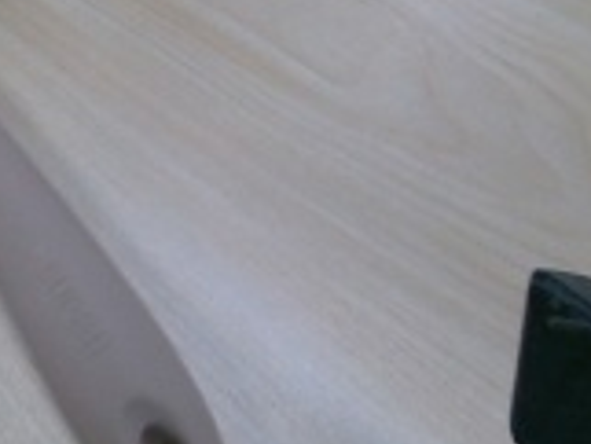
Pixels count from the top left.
In camera coordinates, the beige handle near [56, 280] has a depth of 16 cm.
From the lens, the point at [196, 365] is about 16 cm away.
Seen from the camera, of the point at [89, 269] and the point at [530, 97] the further one is the point at [530, 97].
The point at [115, 299] appears at a camera distance of 16 cm.
Measured point to point, the point at [196, 365] and the beige handle near [56, 280] are 3 cm apart.
The point at [23, 258] sits 16 cm from the camera.
The point at [357, 67] has a depth from the camera of 20 cm.
